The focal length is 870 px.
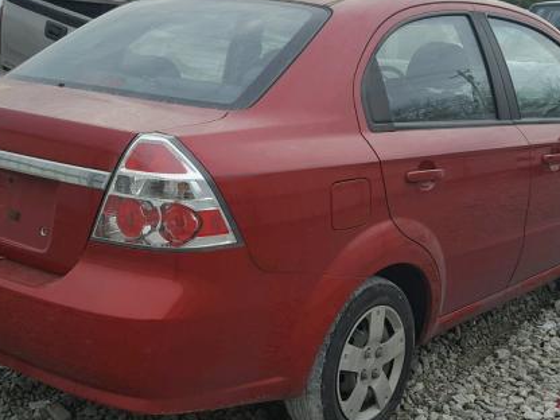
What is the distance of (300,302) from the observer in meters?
2.72

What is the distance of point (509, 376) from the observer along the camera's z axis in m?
3.91

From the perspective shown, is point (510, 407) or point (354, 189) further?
point (510, 407)

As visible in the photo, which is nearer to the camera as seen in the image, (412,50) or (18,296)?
(18,296)

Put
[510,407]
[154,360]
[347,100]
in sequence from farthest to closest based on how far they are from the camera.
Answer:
[510,407]
[347,100]
[154,360]

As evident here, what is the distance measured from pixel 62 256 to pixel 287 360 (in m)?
0.77

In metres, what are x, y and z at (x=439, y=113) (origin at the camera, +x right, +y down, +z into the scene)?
(0.62, -0.38, 3.40)

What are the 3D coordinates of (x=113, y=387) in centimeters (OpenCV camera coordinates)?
(-48, 52, 251)

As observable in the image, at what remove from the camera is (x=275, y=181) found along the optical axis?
2603 mm

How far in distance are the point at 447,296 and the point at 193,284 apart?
1.41 m

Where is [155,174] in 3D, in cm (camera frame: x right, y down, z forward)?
(-35, -10, 242)

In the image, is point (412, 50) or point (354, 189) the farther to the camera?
point (412, 50)

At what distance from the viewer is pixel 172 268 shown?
2430 millimetres

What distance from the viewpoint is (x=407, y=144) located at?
10.2ft

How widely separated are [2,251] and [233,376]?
0.85 meters

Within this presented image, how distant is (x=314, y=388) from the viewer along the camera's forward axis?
114 inches

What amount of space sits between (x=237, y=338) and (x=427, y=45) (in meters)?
1.54

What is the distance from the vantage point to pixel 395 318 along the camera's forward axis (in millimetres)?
3187

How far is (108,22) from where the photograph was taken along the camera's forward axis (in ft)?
11.9

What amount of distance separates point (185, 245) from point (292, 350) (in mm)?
559

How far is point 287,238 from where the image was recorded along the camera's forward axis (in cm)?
264

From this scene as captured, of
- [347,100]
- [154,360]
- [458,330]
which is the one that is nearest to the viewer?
[154,360]

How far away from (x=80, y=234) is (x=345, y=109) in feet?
3.26
